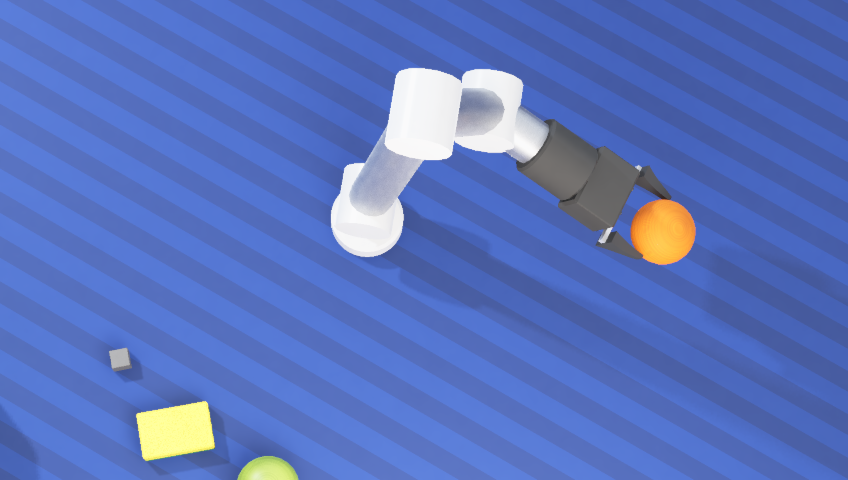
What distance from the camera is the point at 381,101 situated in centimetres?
254.7

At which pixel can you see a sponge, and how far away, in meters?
(175, 431), 2.401 meters

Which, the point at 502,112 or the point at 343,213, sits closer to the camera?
the point at 502,112

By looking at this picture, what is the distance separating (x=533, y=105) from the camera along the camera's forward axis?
255.3 cm

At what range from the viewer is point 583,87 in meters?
2.562

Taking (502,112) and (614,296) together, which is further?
(614,296)

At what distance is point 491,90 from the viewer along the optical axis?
86.84 inches

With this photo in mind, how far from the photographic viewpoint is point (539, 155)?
7.302 feet

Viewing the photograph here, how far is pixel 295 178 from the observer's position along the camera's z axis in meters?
2.516

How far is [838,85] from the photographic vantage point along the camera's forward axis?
2.577 metres

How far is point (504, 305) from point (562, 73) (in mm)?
331

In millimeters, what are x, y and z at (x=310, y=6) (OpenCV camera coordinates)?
(-154, -316, 2576)

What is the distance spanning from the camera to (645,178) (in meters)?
2.298

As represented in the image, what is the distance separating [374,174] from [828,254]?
67.4 cm

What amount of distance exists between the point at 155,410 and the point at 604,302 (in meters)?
0.597

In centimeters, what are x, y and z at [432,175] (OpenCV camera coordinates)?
(1.1, -8.6, 252.4)

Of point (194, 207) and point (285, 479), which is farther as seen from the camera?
point (194, 207)

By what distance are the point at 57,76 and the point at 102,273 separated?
278mm
